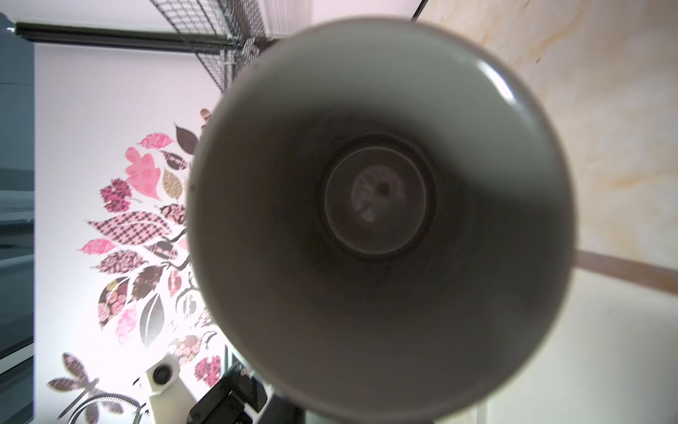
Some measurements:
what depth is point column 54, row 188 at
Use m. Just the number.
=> 0.619
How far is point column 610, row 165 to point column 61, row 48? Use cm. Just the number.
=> 105.8
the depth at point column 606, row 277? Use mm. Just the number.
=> 167
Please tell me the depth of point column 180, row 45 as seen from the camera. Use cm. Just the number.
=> 62.2
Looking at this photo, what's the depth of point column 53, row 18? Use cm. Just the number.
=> 58.7
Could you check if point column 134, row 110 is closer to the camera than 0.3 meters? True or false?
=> false
